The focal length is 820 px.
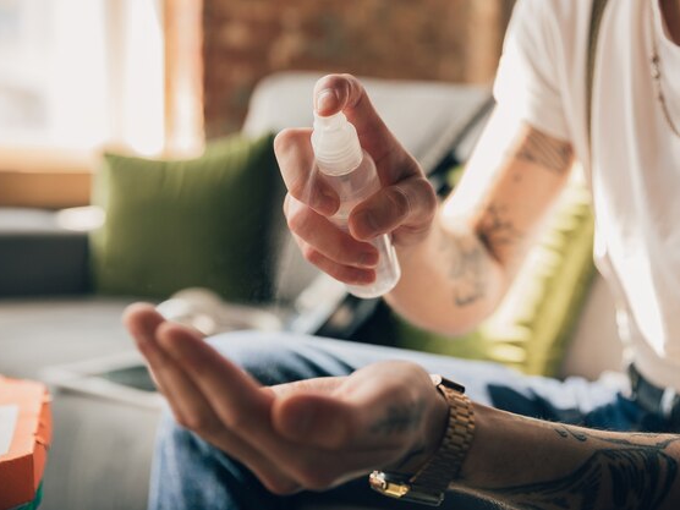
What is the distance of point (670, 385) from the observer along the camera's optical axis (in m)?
0.79

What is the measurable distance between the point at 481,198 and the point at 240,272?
0.78m

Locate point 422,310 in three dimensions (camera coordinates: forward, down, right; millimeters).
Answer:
(880, 59, 88)

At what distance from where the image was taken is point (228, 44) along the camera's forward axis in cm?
253

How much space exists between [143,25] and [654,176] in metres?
2.18

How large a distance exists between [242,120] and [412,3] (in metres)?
0.79

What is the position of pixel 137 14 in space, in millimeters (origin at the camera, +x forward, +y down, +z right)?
(2661, -777, -653)

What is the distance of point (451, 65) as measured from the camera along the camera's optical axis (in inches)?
119

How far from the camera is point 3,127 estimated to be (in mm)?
2674

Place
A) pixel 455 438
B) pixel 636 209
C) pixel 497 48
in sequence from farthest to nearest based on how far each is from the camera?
pixel 497 48 → pixel 636 209 → pixel 455 438

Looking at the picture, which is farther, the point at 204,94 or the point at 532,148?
the point at 204,94

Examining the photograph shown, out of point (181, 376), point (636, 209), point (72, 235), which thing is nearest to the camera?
point (181, 376)

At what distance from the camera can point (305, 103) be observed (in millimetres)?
1712

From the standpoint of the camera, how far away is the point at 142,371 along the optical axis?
1.19 meters

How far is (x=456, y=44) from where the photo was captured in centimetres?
302

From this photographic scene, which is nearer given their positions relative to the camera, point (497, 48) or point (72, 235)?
point (72, 235)

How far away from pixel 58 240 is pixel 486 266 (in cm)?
118

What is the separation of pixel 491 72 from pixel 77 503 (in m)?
2.50

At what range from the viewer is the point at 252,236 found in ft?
5.34

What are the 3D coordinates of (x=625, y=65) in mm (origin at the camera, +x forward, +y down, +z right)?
(829, -192, 289)

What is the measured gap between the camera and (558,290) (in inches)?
43.9

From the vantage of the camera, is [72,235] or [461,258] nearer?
[461,258]

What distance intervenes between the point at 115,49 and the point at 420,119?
1588mm
